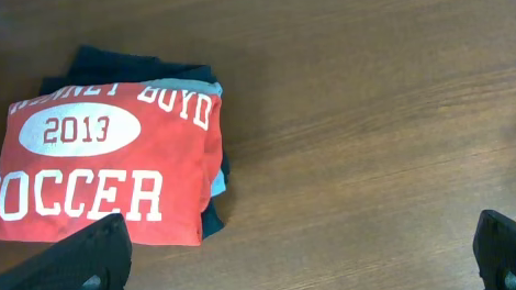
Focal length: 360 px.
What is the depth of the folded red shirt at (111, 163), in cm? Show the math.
Physical size ≈ 23.9 cm
Edges: (0, 160), (218, 166)
Size in the image = √((218 − 0)² + (166 − 160)²) = 218 px
Distance = focal length × physical size / size in the image = 360 × 23.9 / 218 = 39.5 cm
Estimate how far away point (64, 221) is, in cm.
37.1
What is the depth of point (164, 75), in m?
0.524
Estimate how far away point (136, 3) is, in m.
0.584
